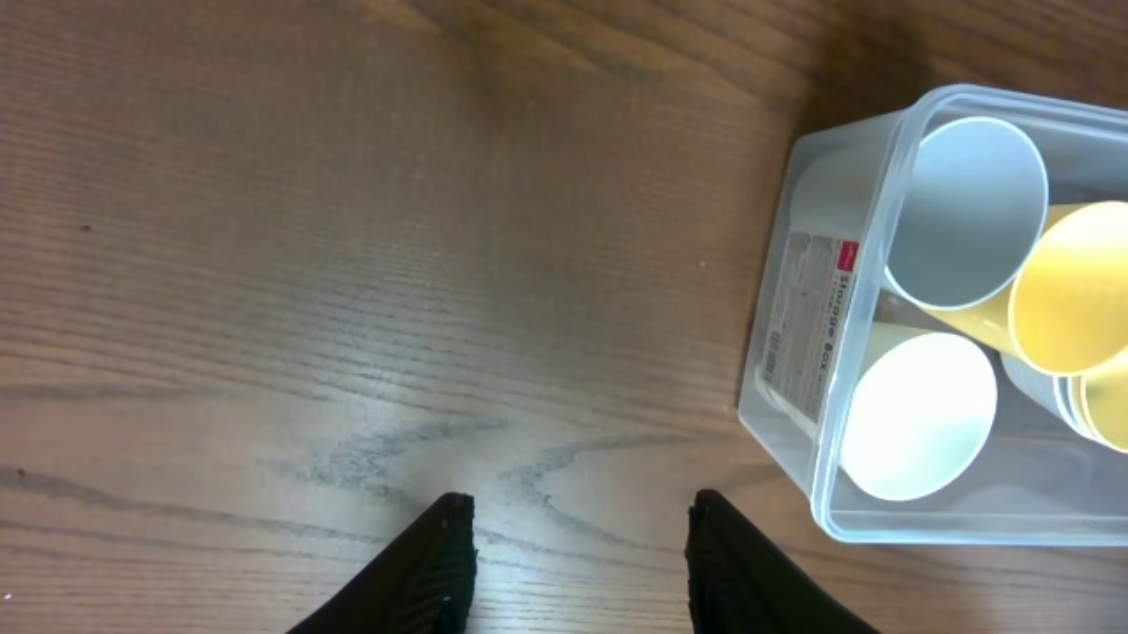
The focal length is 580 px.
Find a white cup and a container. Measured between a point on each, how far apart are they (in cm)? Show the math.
White cup: pixel (926, 393), depth: about 24.3 cm
Container: pixel (1035, 493), depth: about 38.9 cm
Difference across the image: about 19.0 cm
Depth difference = 38.9 - 24.3 = 14.6 cm
Straight-line distance = sqrt(difference across the image^2 + depth difference^2) = sqrt(19.0^2 + 14.6^2) = 24.0 cm
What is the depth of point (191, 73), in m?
0.239
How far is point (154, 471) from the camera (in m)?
0.274
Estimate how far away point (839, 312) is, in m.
0.230
